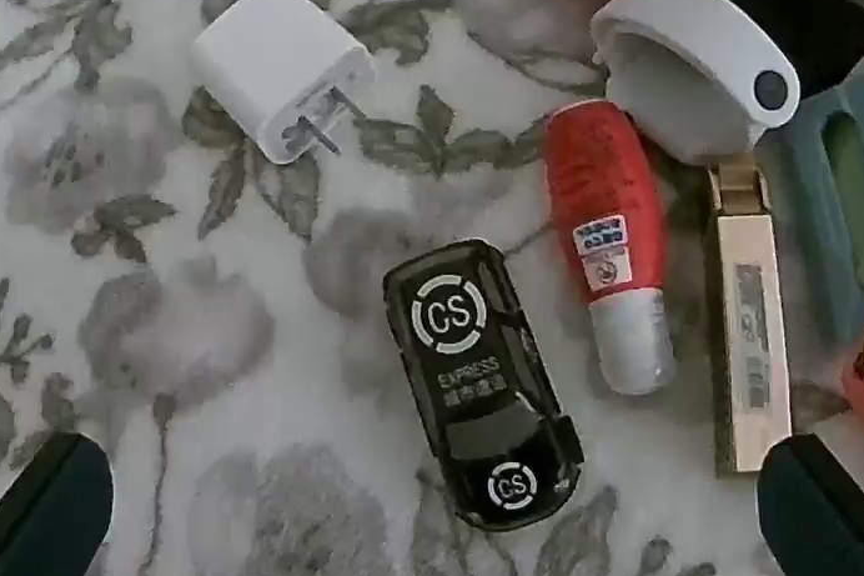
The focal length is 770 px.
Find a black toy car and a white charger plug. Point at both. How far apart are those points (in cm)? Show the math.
Black toy car: at (482, 400), depth ≈ 16.9 cm
White charger plug: at (279, 74), depth ≈ 20.9 cm
Offset in the image plane ≈ 9.7 cm
Depth offset = 20.9 - 16.9 = 4.0 cm
Distance = sqrt(offset in the image plane^2 + depth offset^2) = sqrt(9.7^2 + 4.0^2) = 10.5 cm
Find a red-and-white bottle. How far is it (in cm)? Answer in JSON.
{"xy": [604, 240], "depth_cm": 18.2}
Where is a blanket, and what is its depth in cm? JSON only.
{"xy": [58, 111], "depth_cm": 25.2}
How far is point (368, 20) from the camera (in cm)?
24.1
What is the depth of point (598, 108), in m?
0.194
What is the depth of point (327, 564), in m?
0.183
